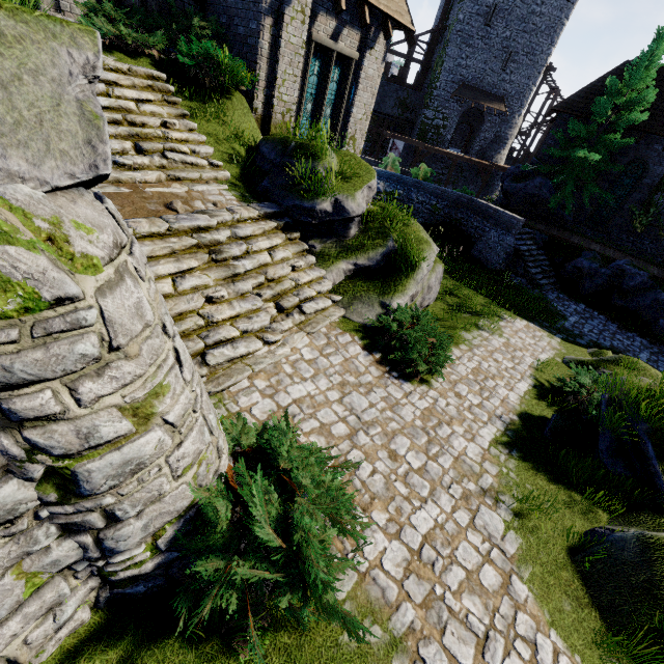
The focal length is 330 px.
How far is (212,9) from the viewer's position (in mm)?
10594

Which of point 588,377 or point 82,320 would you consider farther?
point 588,377

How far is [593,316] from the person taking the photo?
15.5m

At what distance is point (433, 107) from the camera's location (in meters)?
33.6

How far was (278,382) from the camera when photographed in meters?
5.91

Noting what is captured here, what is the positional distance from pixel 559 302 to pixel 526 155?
33748 millimetres

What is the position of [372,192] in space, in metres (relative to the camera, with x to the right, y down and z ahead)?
(1.12, -3.83, 9.11)

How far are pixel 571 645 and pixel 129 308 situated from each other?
598 cm

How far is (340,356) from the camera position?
7.07 meters

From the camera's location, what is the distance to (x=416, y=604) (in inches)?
150

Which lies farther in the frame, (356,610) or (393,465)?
(393,465)

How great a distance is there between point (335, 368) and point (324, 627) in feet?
13.3

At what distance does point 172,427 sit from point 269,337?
3586mm

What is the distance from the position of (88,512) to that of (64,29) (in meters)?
3.07

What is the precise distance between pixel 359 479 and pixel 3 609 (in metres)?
3.77

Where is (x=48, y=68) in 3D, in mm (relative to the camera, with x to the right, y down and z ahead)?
(-1507, -1396, 1763)

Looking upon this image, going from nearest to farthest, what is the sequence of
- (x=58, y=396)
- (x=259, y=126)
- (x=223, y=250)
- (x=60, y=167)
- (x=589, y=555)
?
(x=60, y=167)
(x=58, y=396)
(x=589, y=555)
(x=223, y=250)
(x=259, y=126)

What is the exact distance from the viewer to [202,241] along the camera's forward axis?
6215mm

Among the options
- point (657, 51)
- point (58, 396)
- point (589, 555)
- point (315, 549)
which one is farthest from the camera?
point (657, 51)

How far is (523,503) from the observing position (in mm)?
5230

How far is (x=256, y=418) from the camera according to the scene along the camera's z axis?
523 centimetres

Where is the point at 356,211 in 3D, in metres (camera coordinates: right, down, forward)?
(0.61, -3.01, 8.27)

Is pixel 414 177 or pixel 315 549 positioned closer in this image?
pixel 315 549
